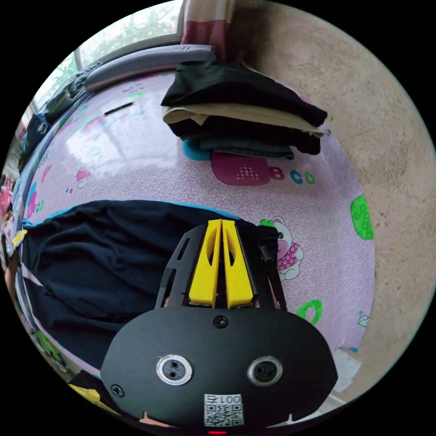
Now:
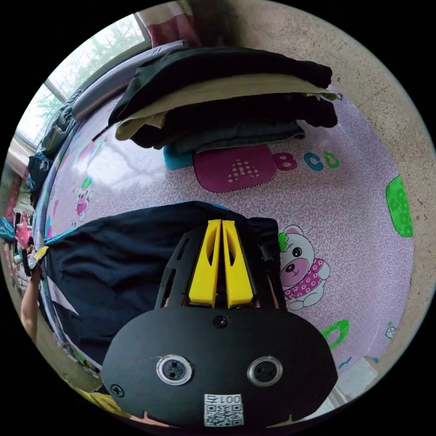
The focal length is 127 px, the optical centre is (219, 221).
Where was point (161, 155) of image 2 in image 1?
[183, 145]
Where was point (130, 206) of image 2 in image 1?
[146, 181]
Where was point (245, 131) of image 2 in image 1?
[253, 145]
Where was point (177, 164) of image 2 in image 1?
[197, 156]
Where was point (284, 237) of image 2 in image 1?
[272, 223]
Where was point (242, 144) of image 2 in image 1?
[248, 154]
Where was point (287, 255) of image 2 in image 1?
hidden
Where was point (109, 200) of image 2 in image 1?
[122, 172]
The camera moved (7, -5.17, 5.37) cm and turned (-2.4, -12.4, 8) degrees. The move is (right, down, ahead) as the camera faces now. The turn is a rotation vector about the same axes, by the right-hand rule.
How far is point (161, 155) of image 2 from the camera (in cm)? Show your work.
In image 1: (183, 145)
Lens distortion: too large to triangulate
Depth by eye ≈ 24.8 cm
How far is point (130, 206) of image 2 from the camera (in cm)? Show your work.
In image 1: (146, 181)
Lens distortion: too large to triangulate
Depth by eye ≈ 23.2 cm
